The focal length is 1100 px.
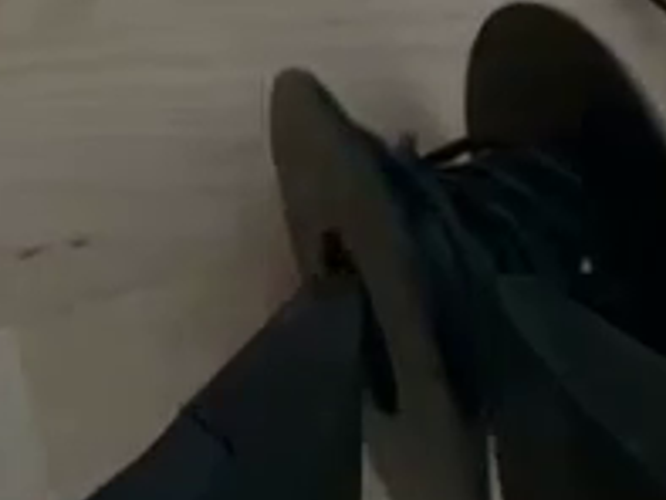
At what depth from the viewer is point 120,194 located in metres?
0.173

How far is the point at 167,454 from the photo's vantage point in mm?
70

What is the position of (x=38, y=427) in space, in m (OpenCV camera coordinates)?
(-0.045, 0.027, 0.170)

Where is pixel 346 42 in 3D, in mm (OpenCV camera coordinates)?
(2, -35, 181)

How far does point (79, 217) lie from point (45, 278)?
1.1 centimetres

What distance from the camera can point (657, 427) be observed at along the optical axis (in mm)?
75

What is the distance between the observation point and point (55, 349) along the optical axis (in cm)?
17.1

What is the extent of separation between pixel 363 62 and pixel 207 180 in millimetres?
33

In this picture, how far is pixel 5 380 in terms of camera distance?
0.169m

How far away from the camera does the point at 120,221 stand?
17.3cm

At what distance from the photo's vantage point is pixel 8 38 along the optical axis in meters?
0.170

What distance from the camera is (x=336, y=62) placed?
0.592 ft

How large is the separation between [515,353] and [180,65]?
100 millimetres

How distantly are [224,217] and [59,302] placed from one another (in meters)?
0.029

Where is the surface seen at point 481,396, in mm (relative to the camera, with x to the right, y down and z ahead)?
(14, 14, 106)

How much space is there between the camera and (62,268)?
17.1 centimetres
